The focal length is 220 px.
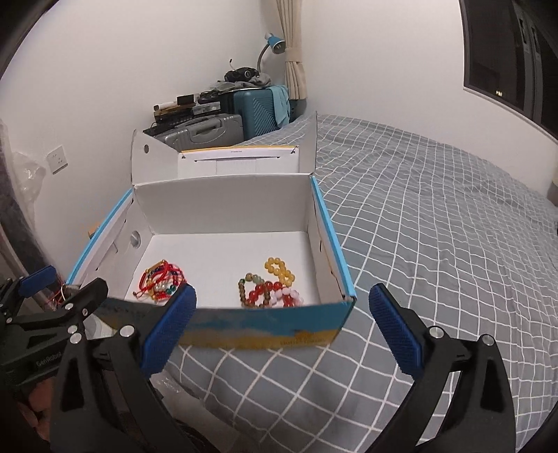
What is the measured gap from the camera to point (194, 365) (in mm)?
223

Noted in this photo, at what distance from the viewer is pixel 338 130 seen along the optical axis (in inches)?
40.31

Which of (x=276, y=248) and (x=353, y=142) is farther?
(x=353, y=142)

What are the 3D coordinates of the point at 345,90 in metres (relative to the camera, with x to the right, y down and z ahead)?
(0.360, -0.821, 1.067)

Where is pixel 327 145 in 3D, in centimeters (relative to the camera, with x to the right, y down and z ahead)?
(19.2, -36.7, 91.0)

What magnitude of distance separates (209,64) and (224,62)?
113mm

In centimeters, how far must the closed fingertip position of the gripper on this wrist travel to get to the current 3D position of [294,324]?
8.6

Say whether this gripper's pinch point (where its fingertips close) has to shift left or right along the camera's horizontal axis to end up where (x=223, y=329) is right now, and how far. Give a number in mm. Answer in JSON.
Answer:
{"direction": "left", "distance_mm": 63}

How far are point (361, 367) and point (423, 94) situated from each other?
126.4 centimetres

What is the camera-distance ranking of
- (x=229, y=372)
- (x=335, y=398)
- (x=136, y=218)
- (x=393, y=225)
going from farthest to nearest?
(x=393, y=225)
(x=136, y=218)
(x=229, y=372)
(x=335, y=398)

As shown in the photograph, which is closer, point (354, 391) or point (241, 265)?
point (354, 391)

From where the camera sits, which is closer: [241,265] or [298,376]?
[298,376]

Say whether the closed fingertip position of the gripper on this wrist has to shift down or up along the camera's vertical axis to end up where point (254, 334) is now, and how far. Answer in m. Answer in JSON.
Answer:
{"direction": "down", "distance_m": 0.075}

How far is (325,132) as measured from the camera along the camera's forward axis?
1018 millimetres

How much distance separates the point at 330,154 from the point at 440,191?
461mm

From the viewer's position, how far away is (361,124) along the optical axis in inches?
42.11

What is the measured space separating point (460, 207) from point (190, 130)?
41.29 inches

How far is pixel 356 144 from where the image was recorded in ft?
3.011

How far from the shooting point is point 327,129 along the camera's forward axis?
3.405 ft

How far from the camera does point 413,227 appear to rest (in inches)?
17.13

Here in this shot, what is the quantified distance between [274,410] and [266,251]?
0.260m

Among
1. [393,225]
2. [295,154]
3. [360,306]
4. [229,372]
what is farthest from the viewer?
[295,154]

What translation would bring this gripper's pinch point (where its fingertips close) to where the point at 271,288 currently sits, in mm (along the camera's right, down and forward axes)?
(-21, 53, 177)

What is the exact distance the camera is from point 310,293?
1.013 ft

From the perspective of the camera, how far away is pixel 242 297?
0.959 ft

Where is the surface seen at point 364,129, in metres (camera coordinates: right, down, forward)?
(0.431, -0.530, 1.025)

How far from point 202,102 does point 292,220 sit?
0.904m
